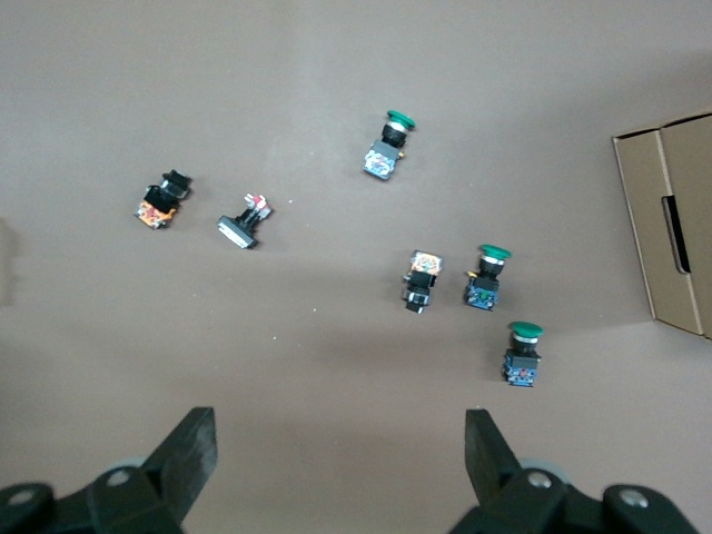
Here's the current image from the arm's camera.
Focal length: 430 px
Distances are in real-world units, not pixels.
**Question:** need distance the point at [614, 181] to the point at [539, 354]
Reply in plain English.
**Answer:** As the crow flies, the point at [614, 181] to the point at [539, 354] is 24.0 cm.

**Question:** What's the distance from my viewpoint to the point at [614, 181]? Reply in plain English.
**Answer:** From where the picture was taken, the point at [614, 181] is about 53.6 cm away.

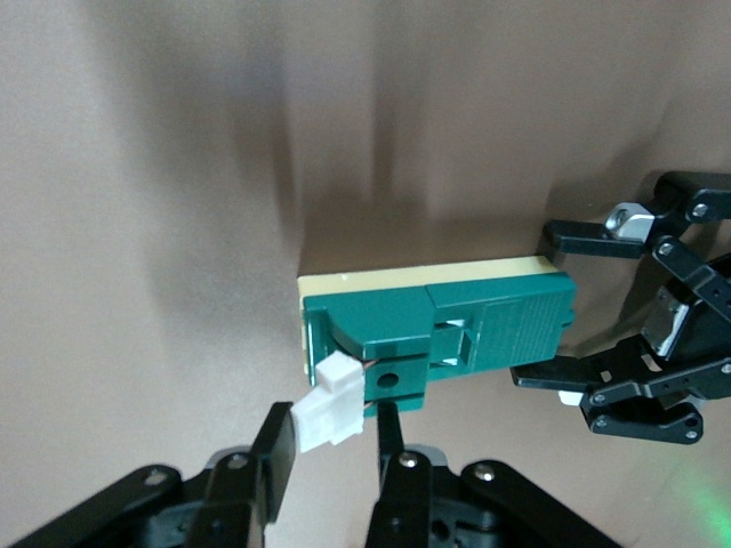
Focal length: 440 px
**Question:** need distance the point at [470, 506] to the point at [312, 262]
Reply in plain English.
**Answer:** As the crow flies, the point at [470, 506] to the point at [312, 262] is 11.5 cm.

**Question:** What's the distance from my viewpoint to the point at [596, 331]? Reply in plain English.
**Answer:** From where the picture was taken, the point at [596, 331] is about 25.2 cm away.

